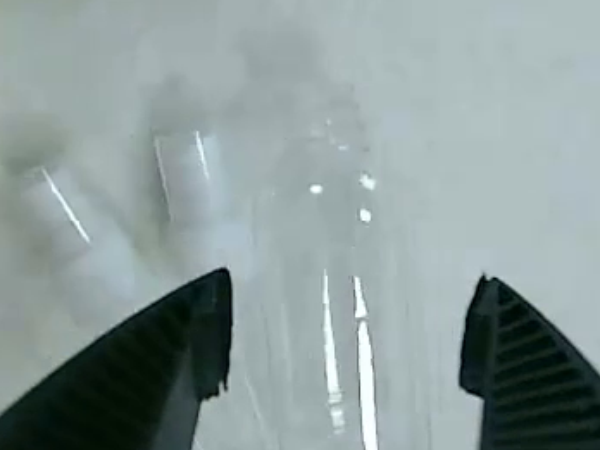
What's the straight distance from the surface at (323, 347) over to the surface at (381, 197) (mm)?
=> roughly 52 mm
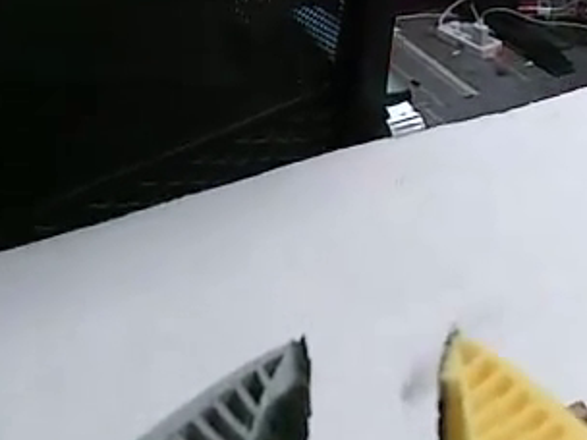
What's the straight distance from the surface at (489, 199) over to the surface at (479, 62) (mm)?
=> roughly 1654 mm
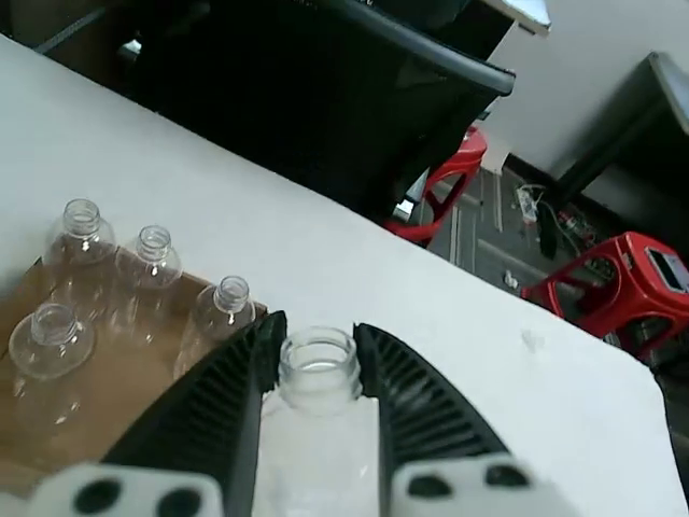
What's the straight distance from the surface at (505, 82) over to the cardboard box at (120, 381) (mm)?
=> roughly 459 mm
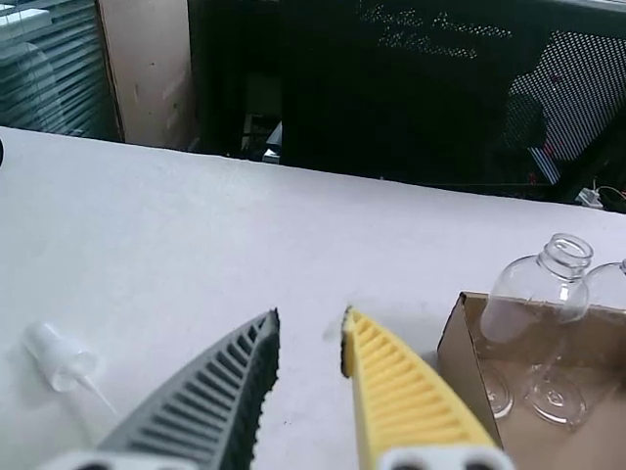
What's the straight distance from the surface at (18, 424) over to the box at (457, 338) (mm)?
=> roughly 243 mm
